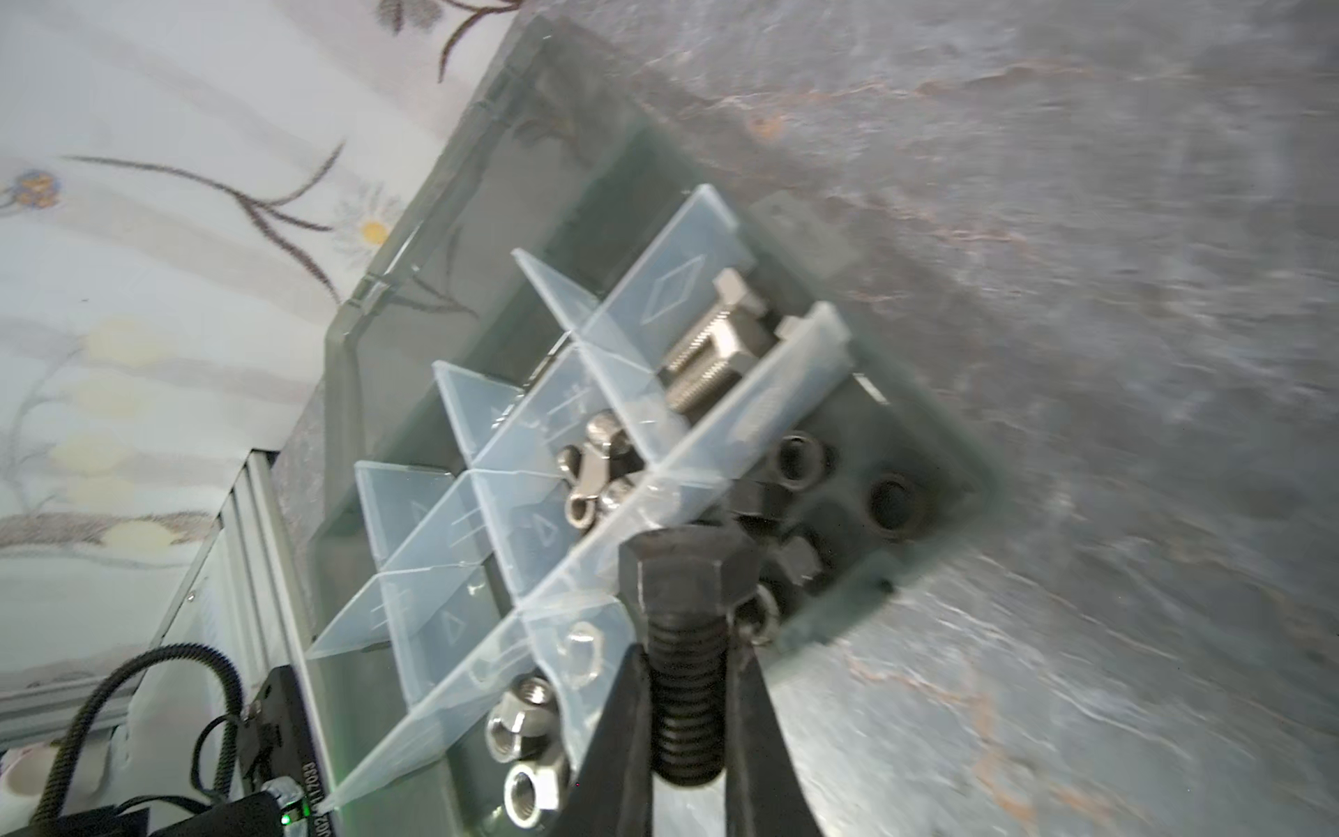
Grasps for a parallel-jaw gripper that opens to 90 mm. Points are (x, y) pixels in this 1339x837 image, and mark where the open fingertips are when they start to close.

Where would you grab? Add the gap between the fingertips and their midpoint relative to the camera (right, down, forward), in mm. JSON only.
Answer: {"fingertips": [[824, 553], [891, 651]], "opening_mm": 32, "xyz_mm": [54, 60, 152]}

